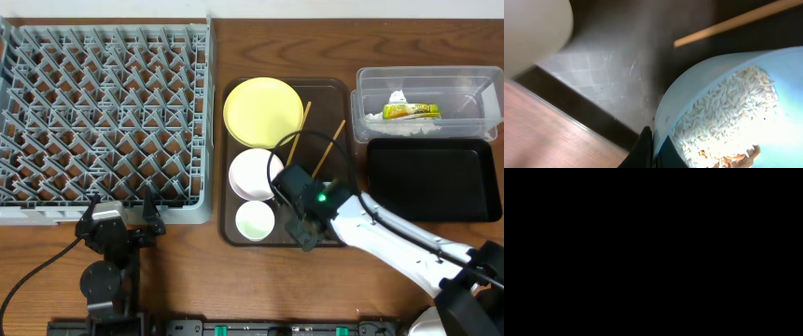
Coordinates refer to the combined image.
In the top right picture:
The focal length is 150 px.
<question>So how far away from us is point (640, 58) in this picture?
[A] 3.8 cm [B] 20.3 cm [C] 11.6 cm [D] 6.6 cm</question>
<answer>[C] 11.6 cm</answer>
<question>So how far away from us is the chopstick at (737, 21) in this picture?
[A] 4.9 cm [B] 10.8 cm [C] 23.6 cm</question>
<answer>[B] 10.8 cm</answer>
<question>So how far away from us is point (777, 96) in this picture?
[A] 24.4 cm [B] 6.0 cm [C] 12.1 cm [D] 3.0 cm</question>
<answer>[C] 12.1 cm</answer>
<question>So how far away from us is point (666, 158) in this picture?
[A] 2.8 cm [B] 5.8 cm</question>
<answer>[B] 5.8 cm</answer>
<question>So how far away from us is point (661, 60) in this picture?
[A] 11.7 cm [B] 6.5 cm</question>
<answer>[A] 11.7 cm</answer>
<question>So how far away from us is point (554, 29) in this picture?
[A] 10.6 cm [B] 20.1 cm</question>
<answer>[A] 10.6 cm</answer>
